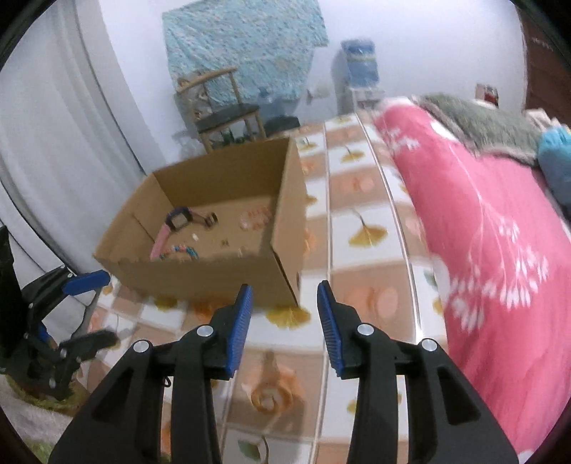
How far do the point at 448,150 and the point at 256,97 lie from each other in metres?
1.606

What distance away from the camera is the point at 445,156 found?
11.96 inches

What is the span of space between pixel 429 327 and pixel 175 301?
0.332 meters

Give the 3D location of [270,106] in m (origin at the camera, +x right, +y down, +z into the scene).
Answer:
(-0.100, -1.045, 1.548)

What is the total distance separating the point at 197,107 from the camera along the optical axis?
57.52 inches

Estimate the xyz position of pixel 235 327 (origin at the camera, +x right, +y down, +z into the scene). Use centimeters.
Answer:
(-1.9, 3.7, 8.1)

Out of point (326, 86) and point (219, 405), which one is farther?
point (326, 86)

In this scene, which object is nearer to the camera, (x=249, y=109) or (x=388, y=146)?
(x=388, y=146)

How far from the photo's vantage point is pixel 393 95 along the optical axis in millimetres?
1326

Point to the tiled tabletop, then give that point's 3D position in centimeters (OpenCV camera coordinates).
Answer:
(371, 250), at (10.9, 1.7, 25.5)

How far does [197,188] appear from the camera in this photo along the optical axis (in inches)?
15.71

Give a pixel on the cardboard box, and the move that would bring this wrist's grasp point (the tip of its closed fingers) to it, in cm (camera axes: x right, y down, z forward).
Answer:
(228, 228), offset (-9.3, -4.9, 23.6)

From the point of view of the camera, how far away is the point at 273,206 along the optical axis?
0.372 m

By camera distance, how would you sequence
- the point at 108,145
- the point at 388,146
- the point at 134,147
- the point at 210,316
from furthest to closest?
the point at 134,147 > the point at 108,145 > the point at 388,146 > the point at 210,316

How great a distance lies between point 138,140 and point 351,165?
1669 mm

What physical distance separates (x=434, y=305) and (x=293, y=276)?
0.529ft

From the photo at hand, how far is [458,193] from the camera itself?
25.3 cm

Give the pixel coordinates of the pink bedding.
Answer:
[481, 231]

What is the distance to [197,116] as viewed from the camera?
1.495m

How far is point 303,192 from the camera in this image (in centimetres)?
32.8
